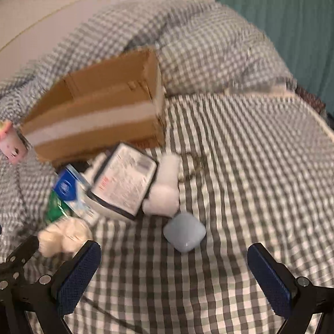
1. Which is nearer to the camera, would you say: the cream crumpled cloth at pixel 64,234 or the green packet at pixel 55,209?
Pretty sure it's the cream crumpled cloth.
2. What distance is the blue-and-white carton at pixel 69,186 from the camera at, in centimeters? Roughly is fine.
About 23 cm.
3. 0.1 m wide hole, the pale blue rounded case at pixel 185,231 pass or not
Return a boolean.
true
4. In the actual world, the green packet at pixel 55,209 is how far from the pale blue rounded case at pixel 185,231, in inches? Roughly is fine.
It comes to 9 in.
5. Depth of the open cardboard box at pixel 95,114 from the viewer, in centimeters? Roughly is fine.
The open cardboard box at pixel 95,114 sits about 23 cm away.
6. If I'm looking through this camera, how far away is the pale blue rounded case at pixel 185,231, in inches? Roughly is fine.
Approximately 8 in.
